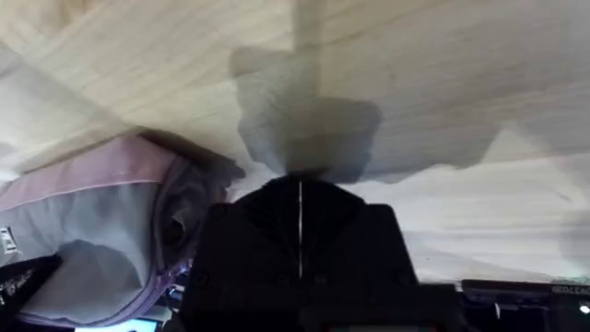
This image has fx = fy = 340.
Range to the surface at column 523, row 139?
5.4 inches
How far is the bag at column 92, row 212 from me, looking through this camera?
7.0 inches
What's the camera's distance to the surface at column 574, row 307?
11.9 inches
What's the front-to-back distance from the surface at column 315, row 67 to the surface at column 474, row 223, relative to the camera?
3.9 inches
